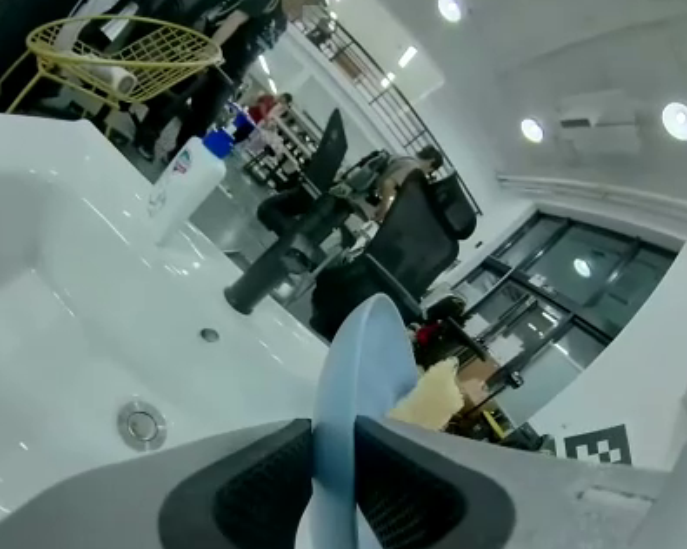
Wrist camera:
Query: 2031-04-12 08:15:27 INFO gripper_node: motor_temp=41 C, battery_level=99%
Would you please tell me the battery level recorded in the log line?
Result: The recorded battery level is 99%.
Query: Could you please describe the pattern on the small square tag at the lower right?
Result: Black and white blocky squares
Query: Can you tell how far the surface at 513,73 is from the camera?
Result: 390 cm
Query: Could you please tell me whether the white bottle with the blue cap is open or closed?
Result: The white bottle is closed with its blue cap.
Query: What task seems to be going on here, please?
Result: Washing a dish at a sink
